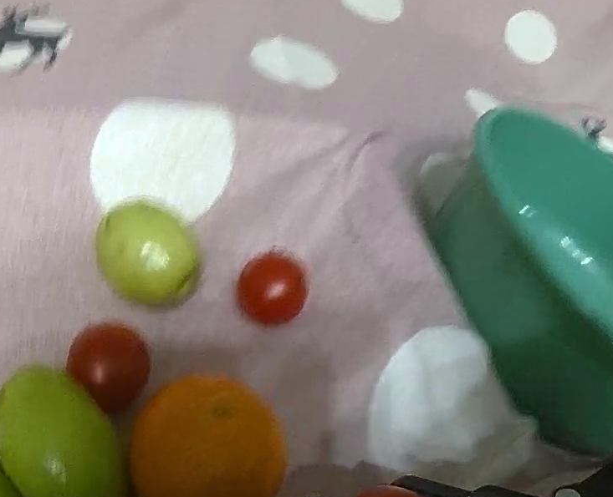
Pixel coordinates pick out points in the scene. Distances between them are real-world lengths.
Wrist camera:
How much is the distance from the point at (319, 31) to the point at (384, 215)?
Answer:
0.260 metres
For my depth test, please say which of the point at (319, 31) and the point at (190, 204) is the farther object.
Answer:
the point at (319, 31)
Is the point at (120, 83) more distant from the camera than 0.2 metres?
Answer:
yes
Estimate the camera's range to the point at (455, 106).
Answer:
0.428 metres
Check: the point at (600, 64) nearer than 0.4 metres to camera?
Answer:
no
